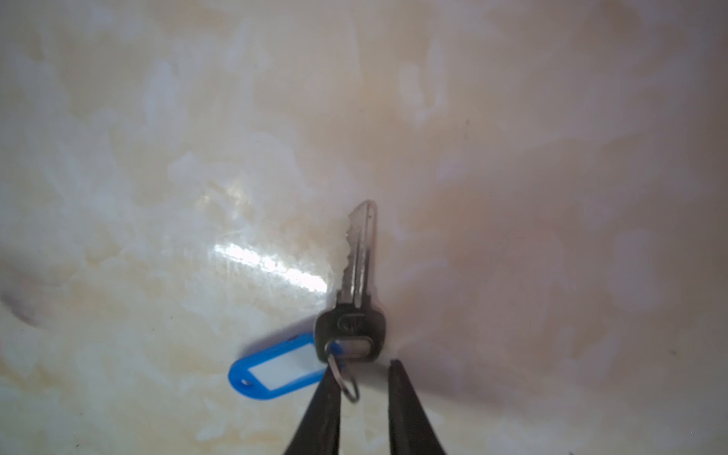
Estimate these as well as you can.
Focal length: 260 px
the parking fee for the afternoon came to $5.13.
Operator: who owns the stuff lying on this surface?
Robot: can't tell from the photo
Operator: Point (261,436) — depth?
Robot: It's about 4.6 inches away.
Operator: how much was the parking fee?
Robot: the parking fee was $5.13.
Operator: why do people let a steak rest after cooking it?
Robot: resting helps the meat hold onto its juices when you cut it.
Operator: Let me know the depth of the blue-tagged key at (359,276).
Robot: It's about 3.5 inches away.
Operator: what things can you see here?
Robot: there's a key with a blue tag on a shiny marbled surface, plus the dark tips of a gripper.
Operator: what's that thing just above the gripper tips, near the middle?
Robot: a key with a black head
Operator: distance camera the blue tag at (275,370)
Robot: I'd say 4.1 inches.
